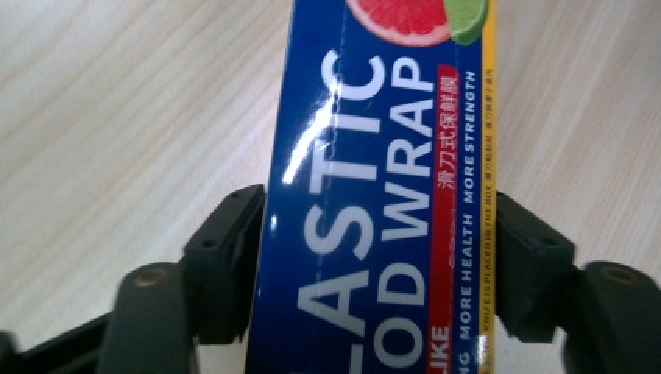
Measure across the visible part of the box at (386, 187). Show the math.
Physical span ≈ 4.7 cm
Edges: (268, 187), (494, 187)
Span in pixels = 494 − 268 = 226 px
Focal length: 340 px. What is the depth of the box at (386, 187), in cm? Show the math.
Distance from the camera = focal length × physical span ÷ span in pixels = 340 × 4.7 ÷ 226 = 7.1 cm
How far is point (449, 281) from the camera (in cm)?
6.8
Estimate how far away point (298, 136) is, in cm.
7.0
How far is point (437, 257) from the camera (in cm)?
6.8
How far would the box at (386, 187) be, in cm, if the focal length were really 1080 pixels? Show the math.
Distance from the camera = focal length × physical span ÷ span in pixels = 1080 × 4.7 ÷ 226 = 22.5 cm
